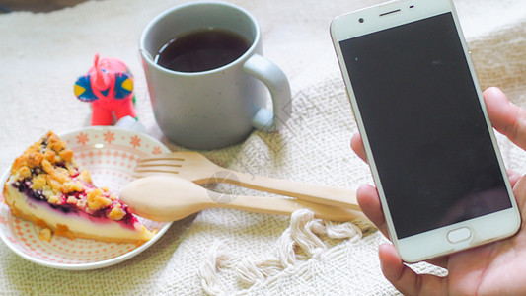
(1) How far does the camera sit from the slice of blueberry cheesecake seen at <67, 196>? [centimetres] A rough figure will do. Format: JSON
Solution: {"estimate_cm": 54}
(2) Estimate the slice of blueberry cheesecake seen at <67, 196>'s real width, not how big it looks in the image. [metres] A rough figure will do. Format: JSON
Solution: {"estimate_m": 0.05}
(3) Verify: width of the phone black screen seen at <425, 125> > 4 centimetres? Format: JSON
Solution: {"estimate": true}
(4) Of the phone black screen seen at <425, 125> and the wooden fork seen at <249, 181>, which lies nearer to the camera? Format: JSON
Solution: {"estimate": "phone black screen"}
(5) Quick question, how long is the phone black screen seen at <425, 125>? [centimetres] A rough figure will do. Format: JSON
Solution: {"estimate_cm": 12}
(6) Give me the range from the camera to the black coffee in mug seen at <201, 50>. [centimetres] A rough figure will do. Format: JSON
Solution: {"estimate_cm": 59}
